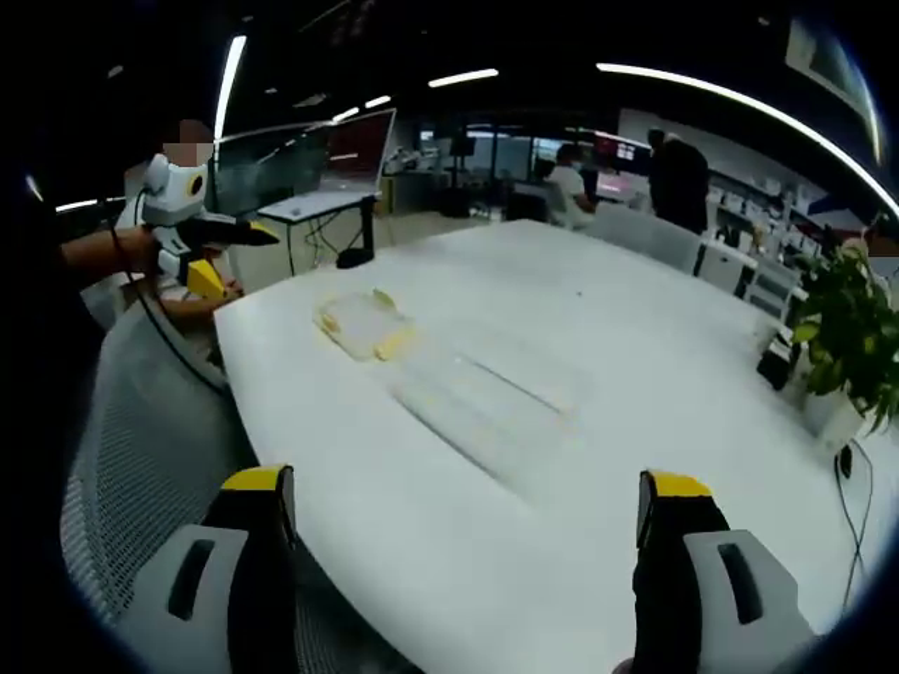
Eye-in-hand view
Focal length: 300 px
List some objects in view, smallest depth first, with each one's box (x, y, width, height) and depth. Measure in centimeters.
- small black object: [336, 249, 38, 21], 63.1 cm
- computer monitor: [320, 110, 75, 80], 69.5 cm
- grey mesh chair: [641, 213, 60, 61], 86.0 cm
- grey mesh chair: [586, 202, 67, 52], 96.7 cm
- computer monitor: [451, 136, 25, 21], 431.7 cm

